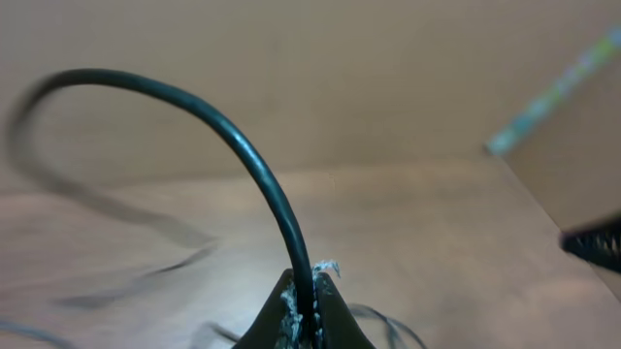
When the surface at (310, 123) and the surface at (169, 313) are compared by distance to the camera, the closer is the surface at (169, 313).
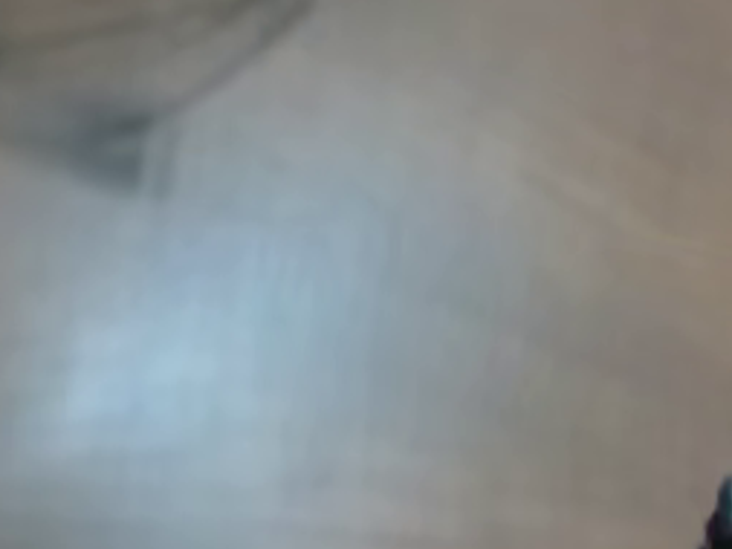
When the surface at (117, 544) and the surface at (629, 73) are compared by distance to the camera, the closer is the surface at (117, 544).
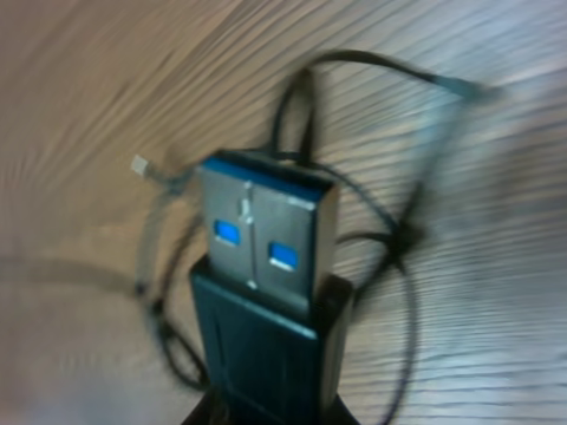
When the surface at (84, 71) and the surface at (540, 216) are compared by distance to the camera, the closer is the surface at (540, 216).
